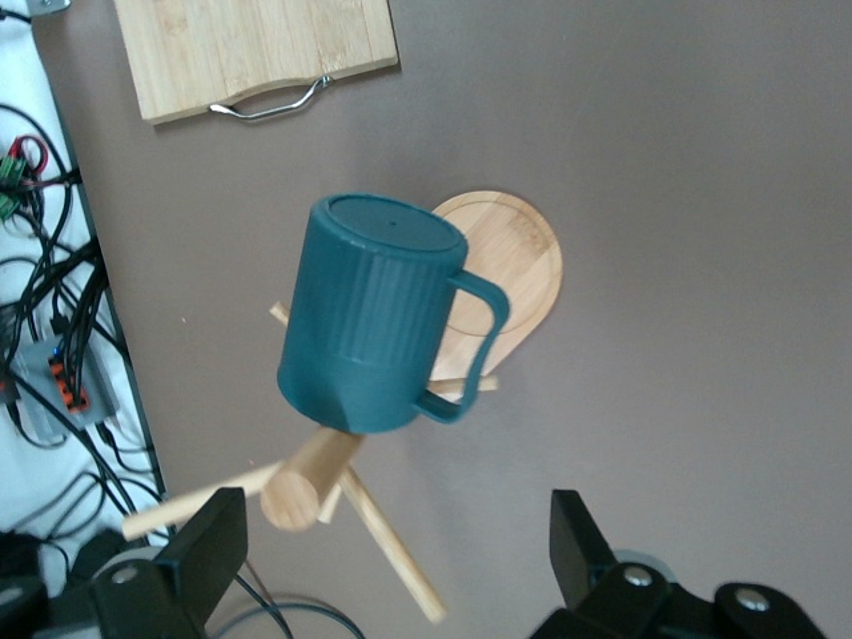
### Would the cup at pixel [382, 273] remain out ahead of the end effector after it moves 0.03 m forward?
yes

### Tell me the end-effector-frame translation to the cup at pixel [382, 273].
left by 0.010 m / up by 0.079 m / forward by 0.060 m

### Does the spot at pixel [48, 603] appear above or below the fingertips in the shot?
below

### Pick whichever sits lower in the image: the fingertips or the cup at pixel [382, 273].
the fingertips

